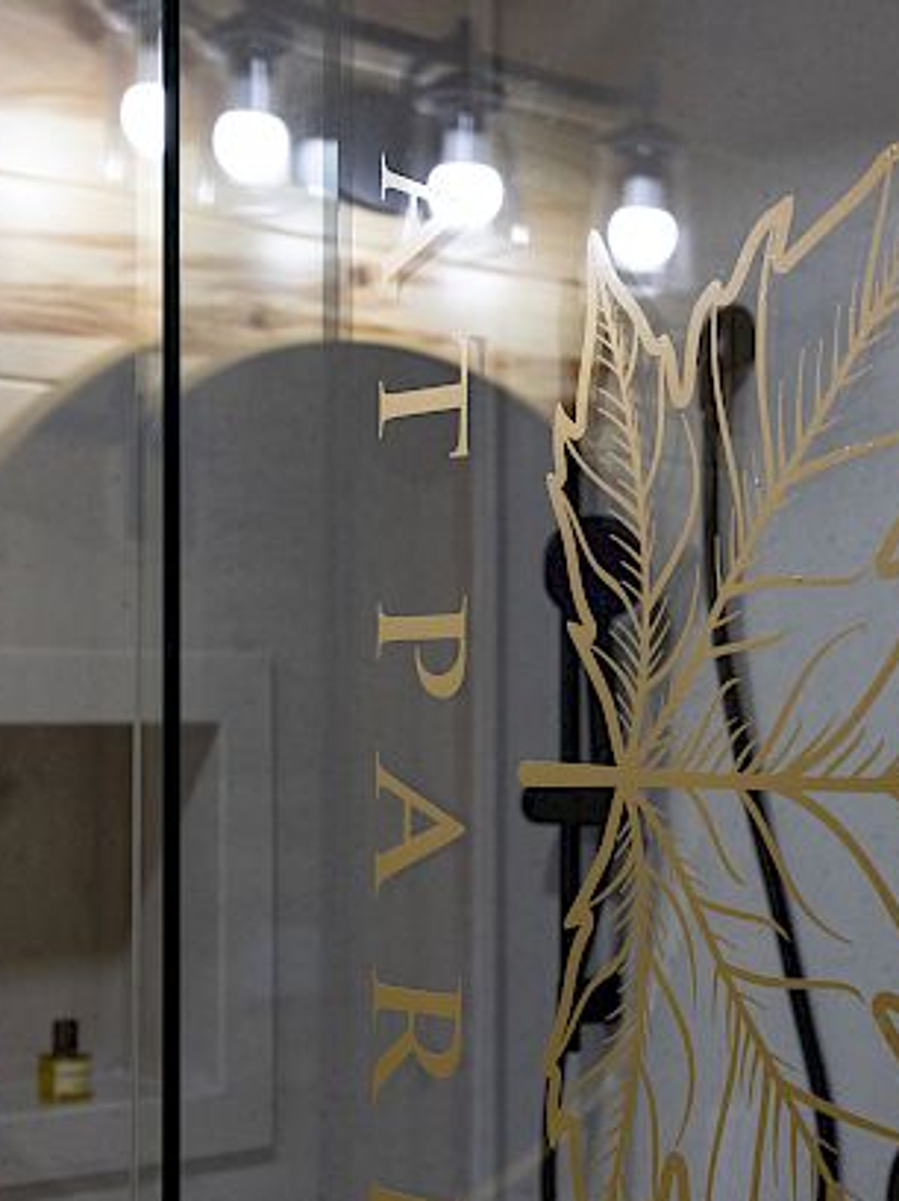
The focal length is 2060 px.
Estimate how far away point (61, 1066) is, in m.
1.389
